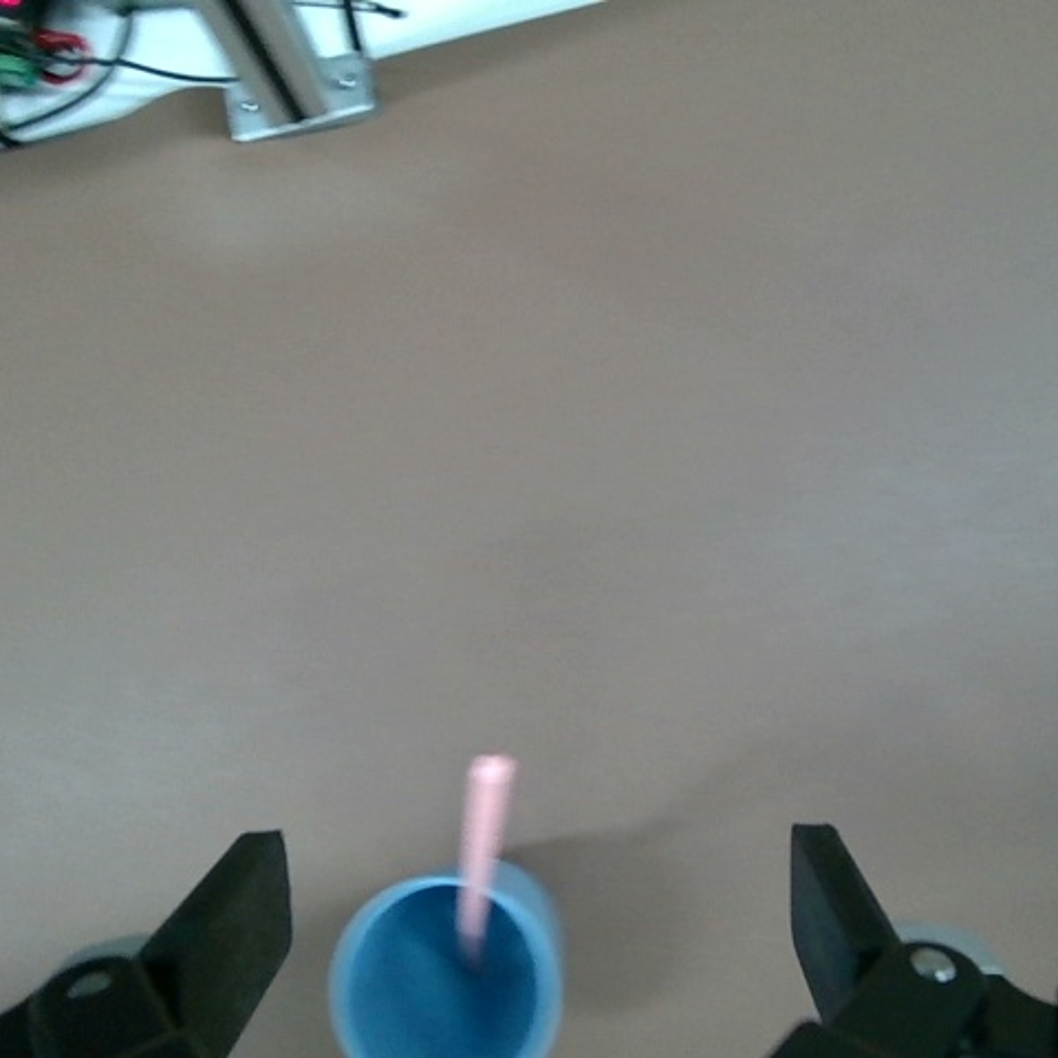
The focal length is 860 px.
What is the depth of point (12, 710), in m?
0.435
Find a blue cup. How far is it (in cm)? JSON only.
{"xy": [408, 997], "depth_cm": 35.3}
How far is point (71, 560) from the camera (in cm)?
44.8
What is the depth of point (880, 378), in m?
0.445
